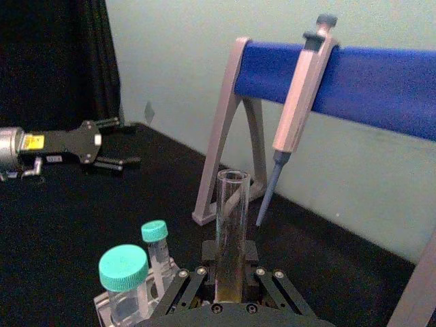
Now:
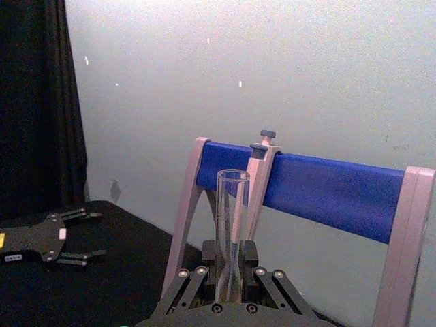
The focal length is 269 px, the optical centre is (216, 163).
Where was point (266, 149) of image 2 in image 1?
[323, 40]
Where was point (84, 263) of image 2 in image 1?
[120, 168]
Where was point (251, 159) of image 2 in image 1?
[302, 52]
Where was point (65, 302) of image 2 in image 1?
[104, 204]
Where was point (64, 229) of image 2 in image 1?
[99, 136]
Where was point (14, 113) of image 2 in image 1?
[45, 26]
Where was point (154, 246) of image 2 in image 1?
[187, 164]
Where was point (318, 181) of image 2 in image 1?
[384, 78]
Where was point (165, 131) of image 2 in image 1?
[201, 43]
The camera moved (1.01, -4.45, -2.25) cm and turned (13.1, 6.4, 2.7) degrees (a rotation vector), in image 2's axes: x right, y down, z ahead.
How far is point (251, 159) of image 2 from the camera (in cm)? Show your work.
Same point in image 1: (302, 52)
Lens distortion: small
With the camera's turn undone = (302, 52) rotated by (-13.1, -6.4, -2.7) degrees = (262, 118)
Disparity in y = 118 - 159 = -41 px
Pixels from centre = 118 - 163 = -45 px
Depth = (focal length × move down - pixels from centre × move ahead) / disparity = (269 × (-4.45) - (-45) × (-2.25)) / (-41) = (-1197.05 - 101.25) / (-41) = -1298.3 / (-41) = 31.7 cm
